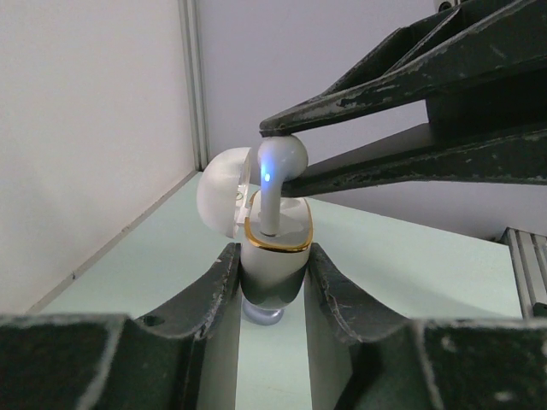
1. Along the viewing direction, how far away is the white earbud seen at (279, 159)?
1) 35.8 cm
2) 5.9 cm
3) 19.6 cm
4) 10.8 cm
4
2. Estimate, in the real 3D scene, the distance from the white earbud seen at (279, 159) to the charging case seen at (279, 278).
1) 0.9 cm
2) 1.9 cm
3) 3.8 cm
3
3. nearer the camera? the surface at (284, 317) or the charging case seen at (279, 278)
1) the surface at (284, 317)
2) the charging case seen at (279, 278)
2
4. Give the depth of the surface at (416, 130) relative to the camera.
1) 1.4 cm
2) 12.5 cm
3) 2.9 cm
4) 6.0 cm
2
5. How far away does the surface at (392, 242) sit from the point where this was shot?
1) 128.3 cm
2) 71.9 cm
2
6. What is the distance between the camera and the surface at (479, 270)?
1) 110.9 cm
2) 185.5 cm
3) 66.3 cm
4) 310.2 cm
3
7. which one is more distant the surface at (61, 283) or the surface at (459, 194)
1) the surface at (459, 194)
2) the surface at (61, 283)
1
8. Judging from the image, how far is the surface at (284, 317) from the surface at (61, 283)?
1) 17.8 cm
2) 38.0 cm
2
